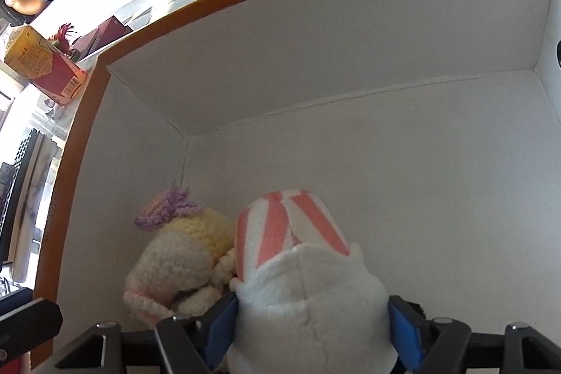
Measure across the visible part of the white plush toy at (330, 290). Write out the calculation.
Real size ≈ 5.6 cm
Edges: (235, 292), (385, 289)
Apparent size = sqrt((385 - 235)^2 + (292 - 289)^2) = 150 px
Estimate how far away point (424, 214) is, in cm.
20.0
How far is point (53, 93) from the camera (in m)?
0.38
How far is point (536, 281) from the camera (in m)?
0.17
